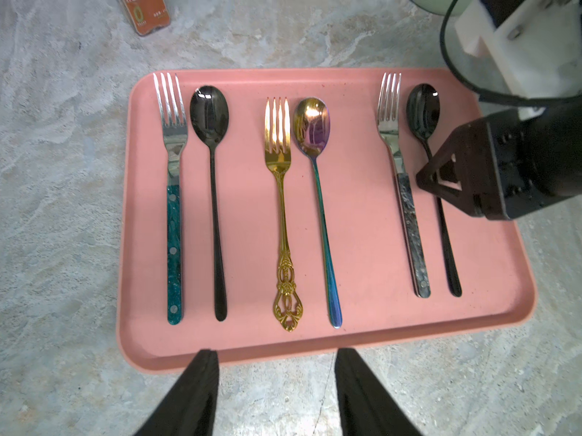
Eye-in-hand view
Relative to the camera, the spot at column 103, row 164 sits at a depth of 0.23 m.
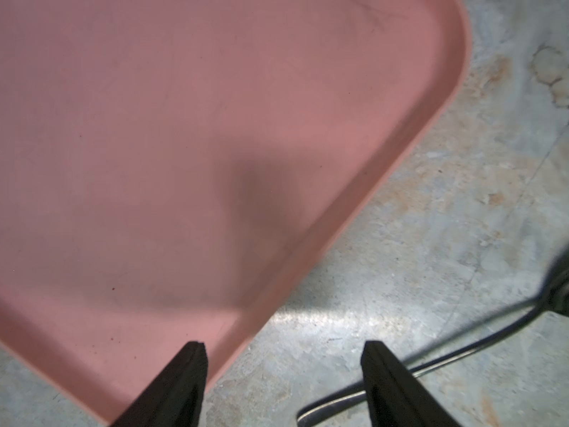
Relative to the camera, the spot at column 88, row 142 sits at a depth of 0.12 m.
